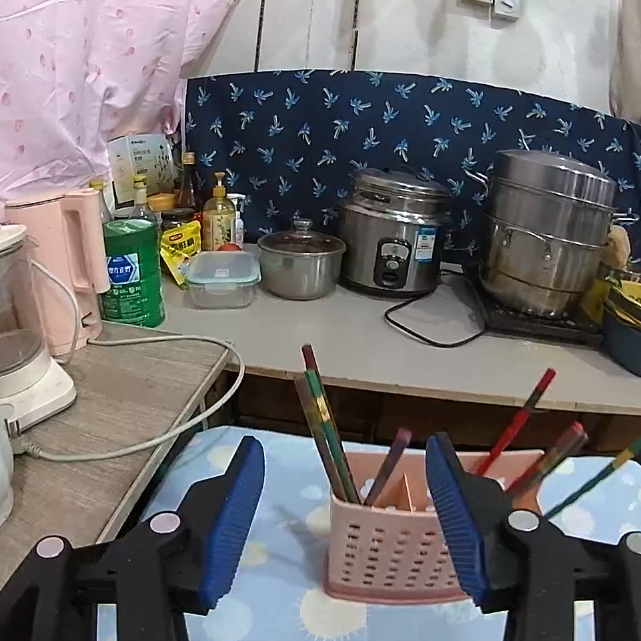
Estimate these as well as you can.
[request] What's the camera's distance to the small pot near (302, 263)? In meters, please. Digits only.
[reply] 0.811
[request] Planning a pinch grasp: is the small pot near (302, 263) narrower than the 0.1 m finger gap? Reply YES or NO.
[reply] NO
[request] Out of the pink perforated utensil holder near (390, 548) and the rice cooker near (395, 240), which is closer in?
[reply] pink perforated utensil holder
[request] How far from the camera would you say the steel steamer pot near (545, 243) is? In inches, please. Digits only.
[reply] 27.4
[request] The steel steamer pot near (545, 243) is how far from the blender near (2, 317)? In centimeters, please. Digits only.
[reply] 91.1
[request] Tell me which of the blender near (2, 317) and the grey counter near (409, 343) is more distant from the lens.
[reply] grey counter
